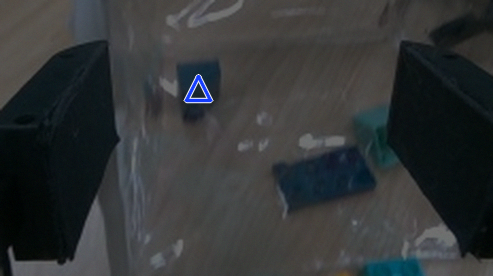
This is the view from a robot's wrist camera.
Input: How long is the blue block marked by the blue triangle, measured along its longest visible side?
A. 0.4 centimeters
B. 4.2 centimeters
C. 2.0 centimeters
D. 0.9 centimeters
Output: B
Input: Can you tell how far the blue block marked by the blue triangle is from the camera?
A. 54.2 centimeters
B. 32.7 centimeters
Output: B
